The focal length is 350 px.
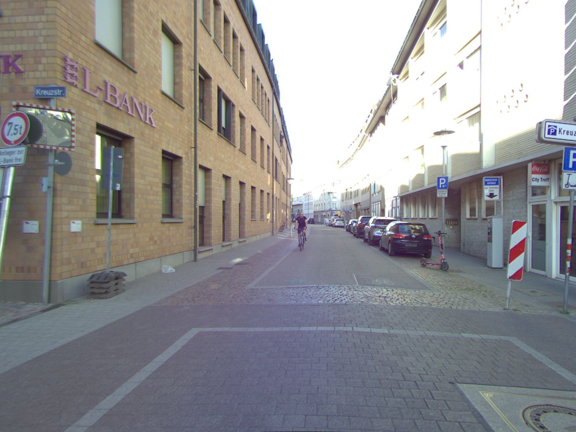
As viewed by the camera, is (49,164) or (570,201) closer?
(49,164)

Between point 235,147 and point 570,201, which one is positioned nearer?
point 570,201

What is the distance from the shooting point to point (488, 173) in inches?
445

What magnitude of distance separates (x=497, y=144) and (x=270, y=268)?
838 cm

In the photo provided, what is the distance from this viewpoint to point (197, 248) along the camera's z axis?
13793 mm

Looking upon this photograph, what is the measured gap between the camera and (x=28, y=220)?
683 cm

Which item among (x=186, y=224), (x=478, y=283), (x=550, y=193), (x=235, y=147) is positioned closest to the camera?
(x=478, y=283)

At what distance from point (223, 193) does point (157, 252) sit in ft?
25.9

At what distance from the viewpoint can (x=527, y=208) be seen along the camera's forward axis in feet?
33.5

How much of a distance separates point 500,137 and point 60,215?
1235 centimetres

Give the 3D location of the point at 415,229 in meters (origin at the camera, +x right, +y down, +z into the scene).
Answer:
(5.24, 0.52, 14.38)

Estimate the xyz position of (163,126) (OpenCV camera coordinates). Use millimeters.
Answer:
(-3832, -2665, 11173)

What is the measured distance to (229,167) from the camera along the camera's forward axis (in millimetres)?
18209

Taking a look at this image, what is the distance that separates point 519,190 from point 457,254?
457cm

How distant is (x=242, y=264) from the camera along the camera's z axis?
1206 centimetres

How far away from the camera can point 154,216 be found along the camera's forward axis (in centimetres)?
1053

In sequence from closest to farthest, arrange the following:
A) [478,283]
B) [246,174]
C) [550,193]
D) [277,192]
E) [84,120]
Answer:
[84,120], [478,283], [550,193], [246,174], [277,192]

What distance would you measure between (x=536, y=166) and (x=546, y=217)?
137 cm

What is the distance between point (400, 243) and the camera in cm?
1434

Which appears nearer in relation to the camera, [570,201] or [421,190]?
[570,201]

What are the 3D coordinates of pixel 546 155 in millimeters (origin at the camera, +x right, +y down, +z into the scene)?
(6788, -1531, 9027)

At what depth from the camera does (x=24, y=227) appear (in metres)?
6.84

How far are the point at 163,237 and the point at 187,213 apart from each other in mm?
1945
